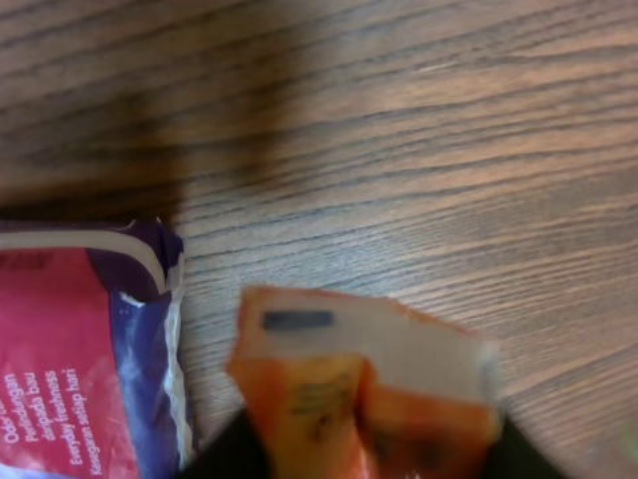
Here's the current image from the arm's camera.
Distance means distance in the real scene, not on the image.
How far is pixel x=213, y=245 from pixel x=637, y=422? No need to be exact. 29 cm
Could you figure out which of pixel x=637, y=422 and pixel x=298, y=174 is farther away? pixel x=637, y=422
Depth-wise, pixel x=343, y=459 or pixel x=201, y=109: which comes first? pixel x=343, y=459
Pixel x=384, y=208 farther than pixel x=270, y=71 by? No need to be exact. 3 cm
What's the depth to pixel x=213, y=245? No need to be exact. 16 cm
